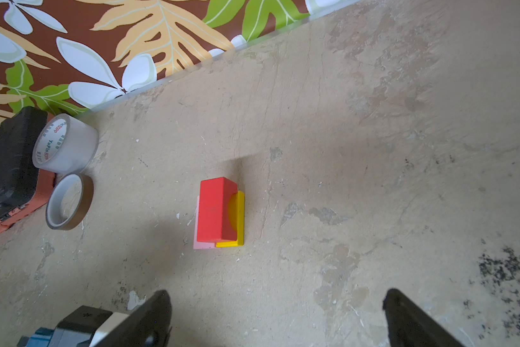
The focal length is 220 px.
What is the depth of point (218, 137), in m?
0.30
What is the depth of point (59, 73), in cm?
40.0
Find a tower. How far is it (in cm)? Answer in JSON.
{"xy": [219, 212], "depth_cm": 21.6}
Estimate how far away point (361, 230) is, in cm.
20.8
